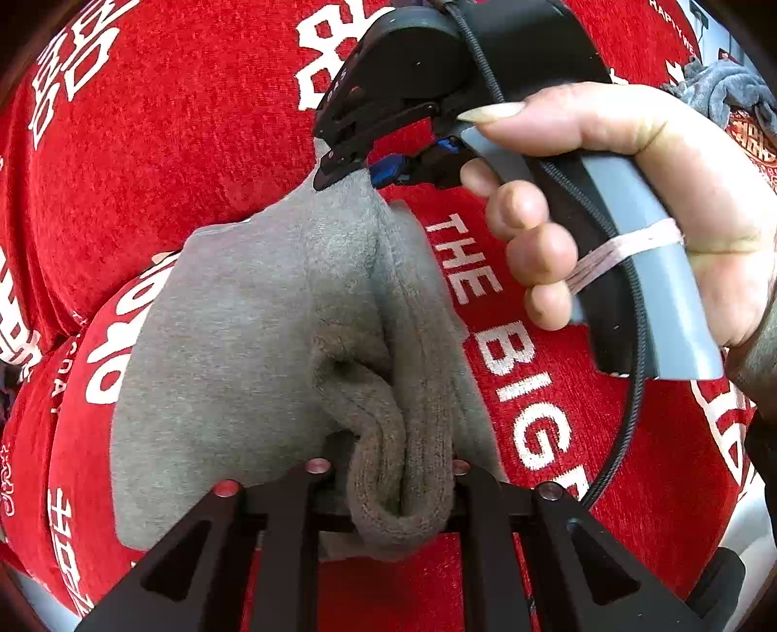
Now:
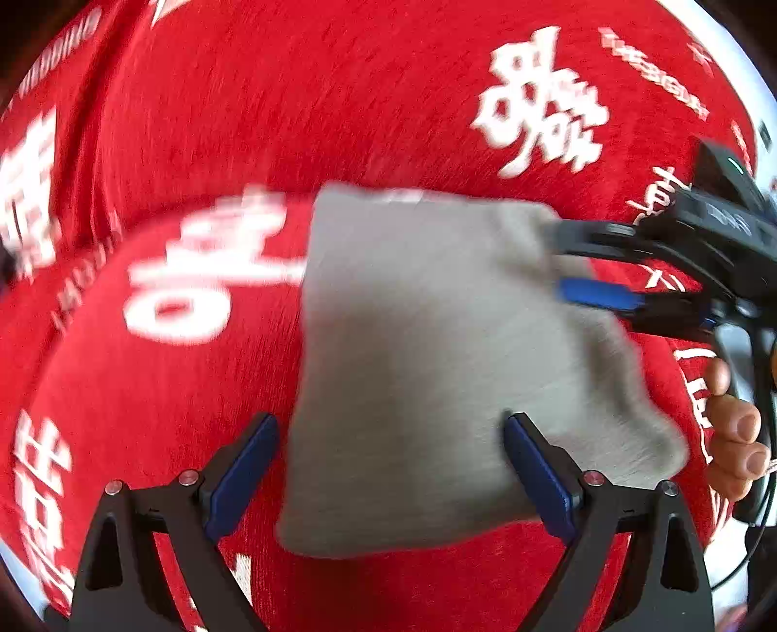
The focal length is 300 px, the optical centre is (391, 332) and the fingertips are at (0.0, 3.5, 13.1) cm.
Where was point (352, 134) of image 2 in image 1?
[200, 182]
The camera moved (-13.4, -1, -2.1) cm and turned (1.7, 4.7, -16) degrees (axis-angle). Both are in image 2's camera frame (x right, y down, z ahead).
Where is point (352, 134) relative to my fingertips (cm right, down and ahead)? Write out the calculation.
Same point in image 1: (200, 182)
Lens distortion: too large to triangulate
Estimated depth ≈ 25.4 cm
Right of the camera ≈ -4.0 cm
Down from the camera ≈ -20.0 cm
Offset = (right, down, depth) - fingertips = (-4.0, -20.0, 25.4) - (0.0, 3.5, 13.1) = (-4.0, -23.5, 12.3) cm
Would the fingertips close on that exact spot? no
